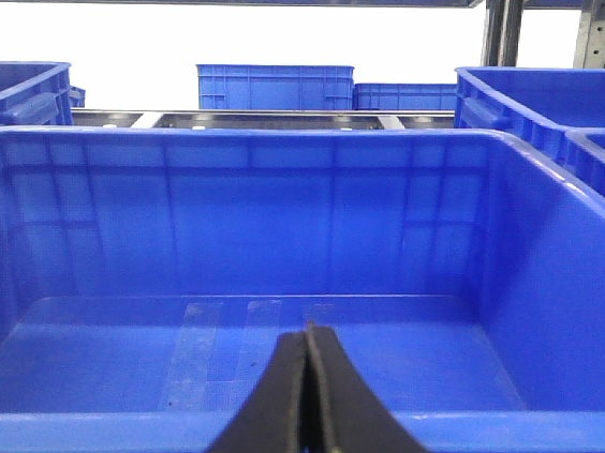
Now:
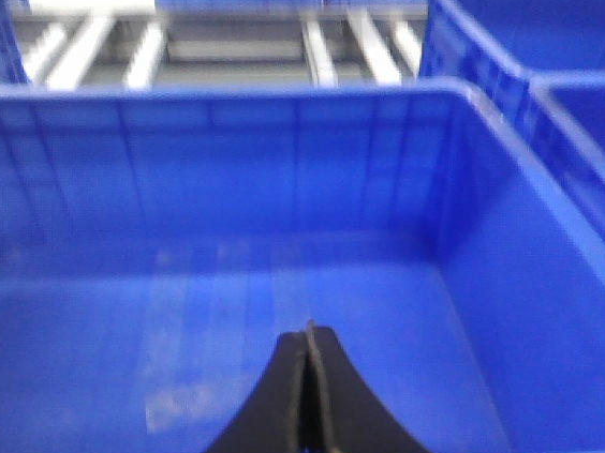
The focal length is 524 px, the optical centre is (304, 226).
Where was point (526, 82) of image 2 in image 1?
[561, 132]
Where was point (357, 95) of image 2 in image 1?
[395, 137]
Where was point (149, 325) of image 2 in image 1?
[173, 370]
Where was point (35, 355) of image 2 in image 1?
[51, 394]
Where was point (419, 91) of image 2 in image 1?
[456, 134]
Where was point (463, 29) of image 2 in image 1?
[493, 96]
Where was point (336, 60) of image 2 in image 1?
hidden
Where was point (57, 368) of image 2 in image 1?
[72, 409]
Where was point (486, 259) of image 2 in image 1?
[537, 299]
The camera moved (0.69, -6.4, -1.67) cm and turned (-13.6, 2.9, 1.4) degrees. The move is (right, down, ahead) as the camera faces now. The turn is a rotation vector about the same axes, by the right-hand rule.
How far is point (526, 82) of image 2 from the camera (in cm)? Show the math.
In image 1: (561, 132)
Lens distortion: small
Corrected for the turn = (561, 132) rotated by (13.6, -2.9, -1.4) degrees = (543, -7)
Disparity in y = -7 - 82 = -89 px
Pixels from centre = -7 - 226 = -233 px
Depth = (focal length * move down - pixels from centre * move ahead) / disparity = (524 * (-6.4) - (-233) * (-1.67)) / (-89) = (-3353.6 - 389.11) / (-89) = -3742.71 / (-89) = 42.1 cm
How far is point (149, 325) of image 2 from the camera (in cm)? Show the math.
In image 1: (173, 370)
Lens distortion: small
Corrected for the turn = (173, 370) rotated by (13.6, -2.9, -1.4) degrees = (152, 247)
Disparity in y = 247 - 325 = -78 px
Pixels from centre = 247 - 226 = 21 px
Depth = (focal length * move down - pixels from centre * move ahead) / disparity = (524 * (-6.4) - 21 * (-1.67)) / (-78) = (-3353.6 - (-35.07)) / (-78) = -3318.53 / (-78) = 42.5 cm
